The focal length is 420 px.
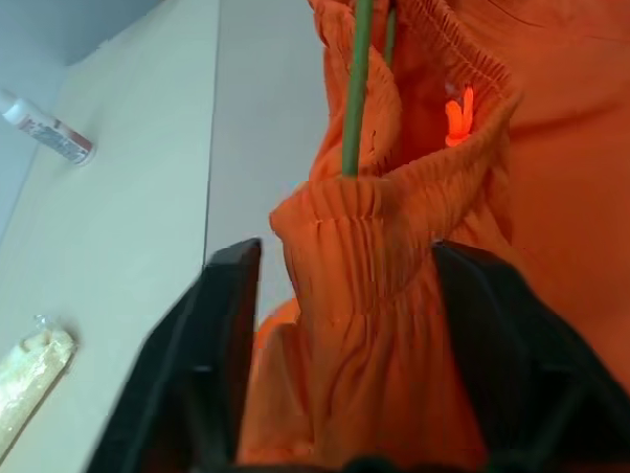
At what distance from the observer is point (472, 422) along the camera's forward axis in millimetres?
81

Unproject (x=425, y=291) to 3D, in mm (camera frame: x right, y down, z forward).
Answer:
(25, 12, 94)

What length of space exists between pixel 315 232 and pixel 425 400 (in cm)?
4.1

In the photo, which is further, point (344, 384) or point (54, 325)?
point (54, 325)

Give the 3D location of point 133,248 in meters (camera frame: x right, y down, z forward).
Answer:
(-0.178, 0.012, 0.403)

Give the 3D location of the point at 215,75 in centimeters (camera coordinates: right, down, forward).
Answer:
(-11.8, -19.0, 48.2)

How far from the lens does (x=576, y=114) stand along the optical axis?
0.733 feet

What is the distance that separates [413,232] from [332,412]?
0.04 metres

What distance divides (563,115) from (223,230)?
0.835 feet

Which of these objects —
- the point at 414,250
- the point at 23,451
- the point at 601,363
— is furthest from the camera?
the point at 23,451

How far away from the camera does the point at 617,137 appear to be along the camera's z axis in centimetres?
21.0

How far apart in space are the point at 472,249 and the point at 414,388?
32mm

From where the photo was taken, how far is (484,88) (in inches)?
4.97

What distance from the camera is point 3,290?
19.80 inches

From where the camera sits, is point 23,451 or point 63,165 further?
point 63,165

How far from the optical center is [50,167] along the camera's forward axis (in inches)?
23.89

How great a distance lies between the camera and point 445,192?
108 millimetres

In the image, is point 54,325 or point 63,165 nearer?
point 54,325

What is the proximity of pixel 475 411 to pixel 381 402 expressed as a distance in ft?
0.06

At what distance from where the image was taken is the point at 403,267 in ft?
0.31

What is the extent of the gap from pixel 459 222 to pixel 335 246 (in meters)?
0.05

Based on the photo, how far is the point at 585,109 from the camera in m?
0.22

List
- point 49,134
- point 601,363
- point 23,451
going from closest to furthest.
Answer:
1. point 601,363
2. point 23,451
3. point 49,134
